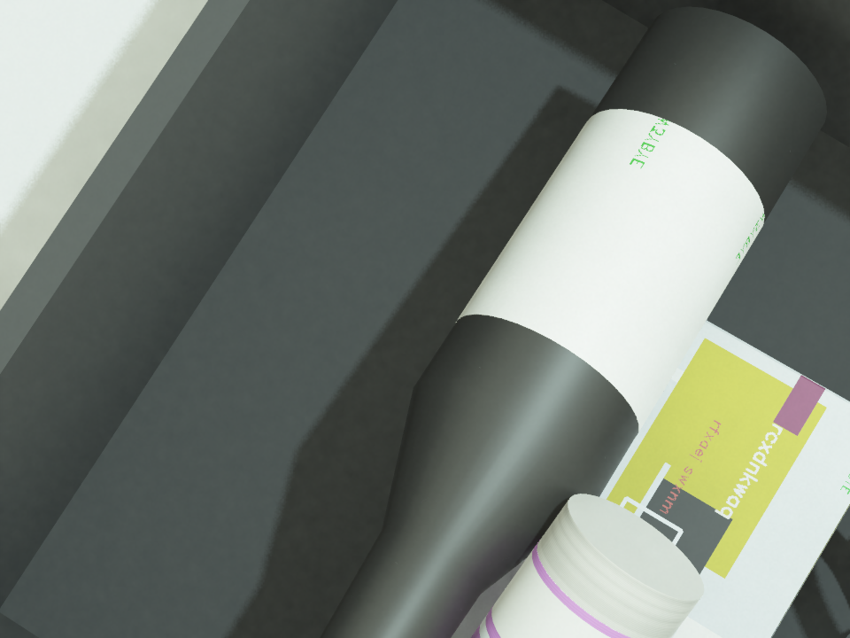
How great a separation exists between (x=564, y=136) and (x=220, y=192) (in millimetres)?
134

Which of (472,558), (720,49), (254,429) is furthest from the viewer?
(254,429)

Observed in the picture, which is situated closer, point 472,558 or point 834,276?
point 472,558

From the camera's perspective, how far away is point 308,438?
65.7cm

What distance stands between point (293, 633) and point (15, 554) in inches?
3.67

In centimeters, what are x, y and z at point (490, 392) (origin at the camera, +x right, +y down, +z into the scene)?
(1.8, 1.9, 52.8)

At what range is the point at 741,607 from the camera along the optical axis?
57.7 cm

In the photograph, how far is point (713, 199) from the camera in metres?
0.555

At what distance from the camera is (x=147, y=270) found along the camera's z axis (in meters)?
0.572

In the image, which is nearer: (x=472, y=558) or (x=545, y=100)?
(x=472, y=558)

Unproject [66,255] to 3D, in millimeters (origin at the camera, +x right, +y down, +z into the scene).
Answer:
(-90, -16, 497)

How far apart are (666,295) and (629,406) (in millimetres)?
32

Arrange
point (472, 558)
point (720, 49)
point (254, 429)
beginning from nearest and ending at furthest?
point (472, 558), point (720, 49), point (254, 429)

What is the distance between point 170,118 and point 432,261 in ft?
0.590

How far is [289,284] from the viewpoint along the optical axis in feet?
2.184

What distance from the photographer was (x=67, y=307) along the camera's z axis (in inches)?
20.26

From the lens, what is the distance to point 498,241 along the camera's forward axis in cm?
66.8

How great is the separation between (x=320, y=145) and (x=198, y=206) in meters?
0.097

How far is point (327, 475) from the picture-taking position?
0.655 m

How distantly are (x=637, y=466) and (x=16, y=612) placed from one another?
211mm

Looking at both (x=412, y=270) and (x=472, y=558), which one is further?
(x=412, y=270)

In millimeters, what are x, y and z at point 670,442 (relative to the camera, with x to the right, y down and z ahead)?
(73, 37, 591)

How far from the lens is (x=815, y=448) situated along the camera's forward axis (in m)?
0.585
